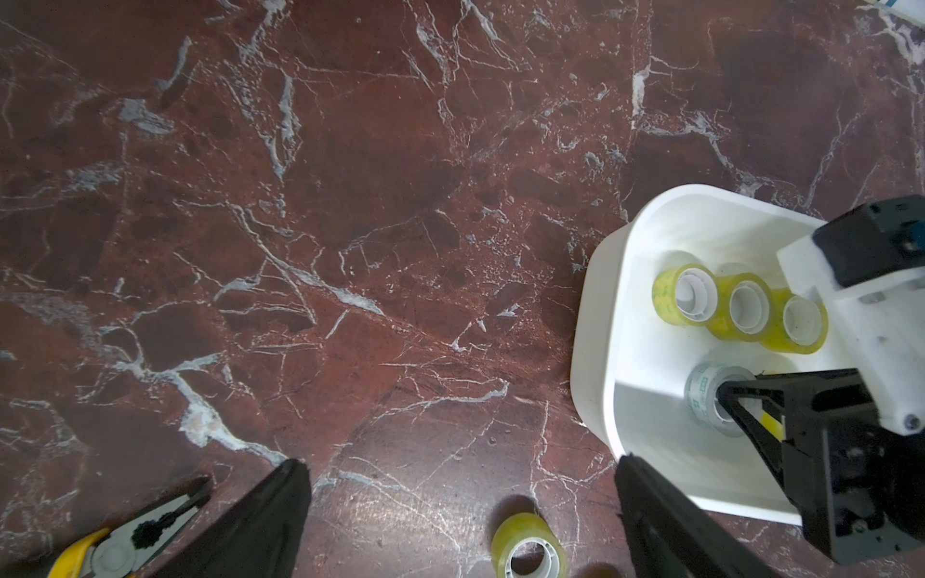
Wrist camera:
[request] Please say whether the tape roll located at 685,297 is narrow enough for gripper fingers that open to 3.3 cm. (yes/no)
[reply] no
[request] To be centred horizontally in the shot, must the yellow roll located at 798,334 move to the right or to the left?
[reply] left
